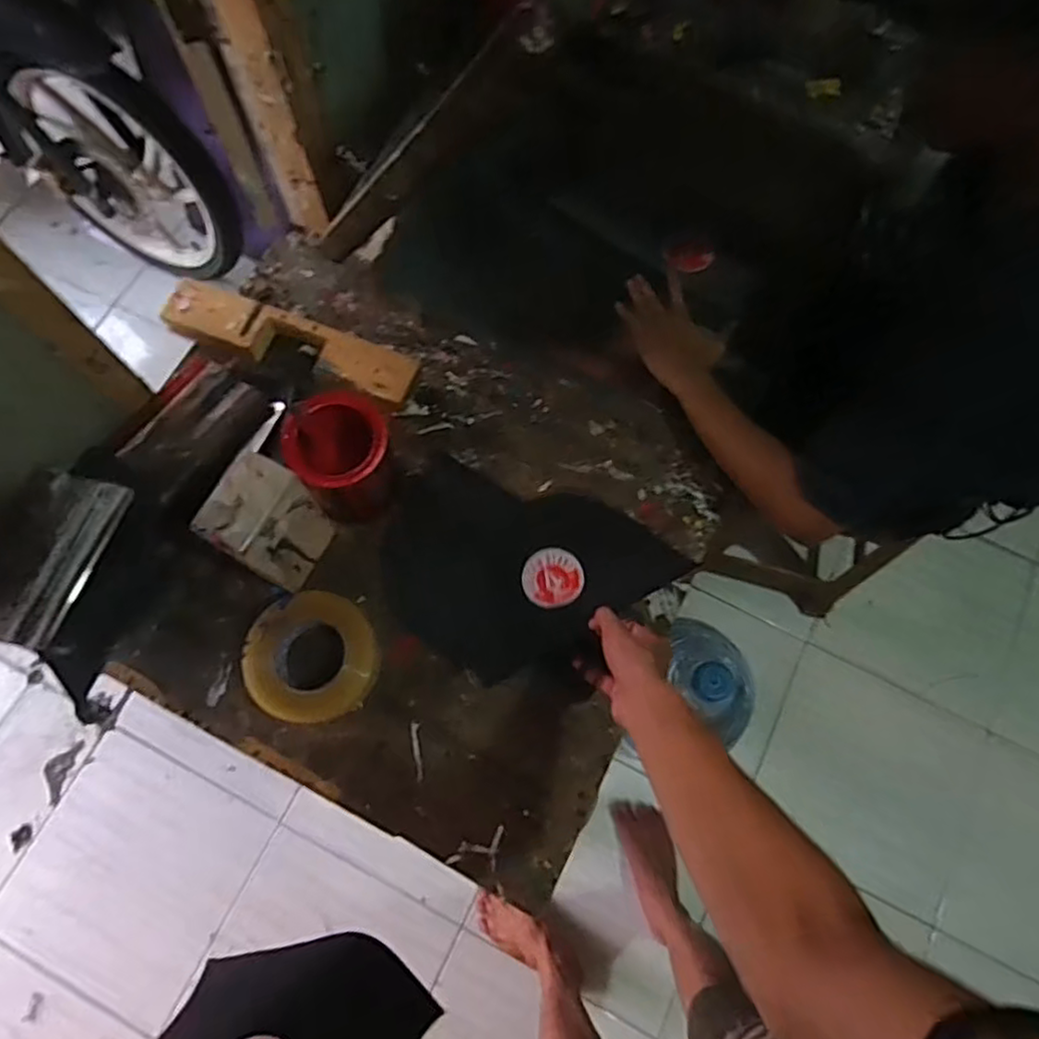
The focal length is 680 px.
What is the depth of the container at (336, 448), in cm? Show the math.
Edge pixels: (339, 389), (339, 523)
Physical span ≈ 15.6 cm
Span in the image = 523 − 389 = 134 px
Depth = focal length × physical span / span in the image = 680 × 15.6 / 134 = 79.2 cm
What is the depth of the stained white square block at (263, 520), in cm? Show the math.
Edge pixels: (216, 485), (322, 556)
Physical span ≈ 13.7 cm
Span in the image = √((322 − 216)² + (556 − 485)²) = 128 px
Depth = focal length × physical span / span in the image = 680 × 13.7 / 128 = 72.8 cm
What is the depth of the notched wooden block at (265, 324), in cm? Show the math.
Edge pixels: (167, 300), (413, 388)
Physical span ≈ 34.1 cm
Span in the image = √((413 − 167)² + (388 − 300)²) = 261 px
Depth = focal length × physical span / span in the image = 680 × 34.1 / 261 = 88.8 cm
